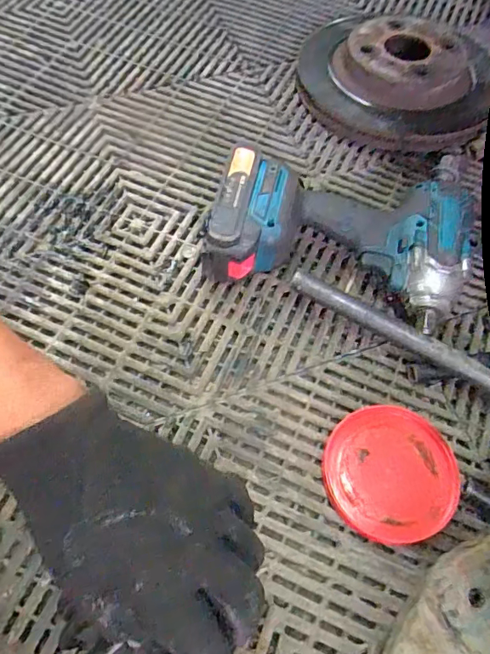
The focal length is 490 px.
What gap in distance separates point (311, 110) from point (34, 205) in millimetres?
323

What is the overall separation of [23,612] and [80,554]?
0.583ft

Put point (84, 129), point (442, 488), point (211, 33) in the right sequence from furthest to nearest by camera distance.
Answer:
1. point (211, 33)
2. point (84, 129)
3. point (442, 488)

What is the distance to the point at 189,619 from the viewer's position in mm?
219

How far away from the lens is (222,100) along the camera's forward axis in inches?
22.62

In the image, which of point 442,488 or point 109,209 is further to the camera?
point 109,209

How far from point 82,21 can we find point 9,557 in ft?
2.02

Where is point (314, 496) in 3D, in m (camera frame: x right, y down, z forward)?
(0.054, 0.132, 0.379)

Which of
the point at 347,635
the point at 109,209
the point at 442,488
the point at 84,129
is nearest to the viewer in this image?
the point at 347,635

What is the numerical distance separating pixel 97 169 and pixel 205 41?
0.24 metres

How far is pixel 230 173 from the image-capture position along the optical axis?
41.4 centimetres

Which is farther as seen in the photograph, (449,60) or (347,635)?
(449,60)

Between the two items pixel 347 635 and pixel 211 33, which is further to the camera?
pixel 211 33

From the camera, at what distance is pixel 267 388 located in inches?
16.46

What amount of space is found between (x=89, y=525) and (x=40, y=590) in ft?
0.58

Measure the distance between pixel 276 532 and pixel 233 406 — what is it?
0.10 meters

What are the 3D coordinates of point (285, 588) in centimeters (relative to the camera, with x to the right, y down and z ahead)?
(2.9, 18.7, 34.8)

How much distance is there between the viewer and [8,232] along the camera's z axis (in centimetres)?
47.4

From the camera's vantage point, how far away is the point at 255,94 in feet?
1.90

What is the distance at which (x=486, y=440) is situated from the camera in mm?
401

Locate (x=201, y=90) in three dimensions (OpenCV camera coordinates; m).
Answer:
(-0.052, -0.281, 0.579)

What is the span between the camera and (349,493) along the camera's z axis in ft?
1.23

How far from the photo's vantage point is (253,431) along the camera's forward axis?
40.0 cm
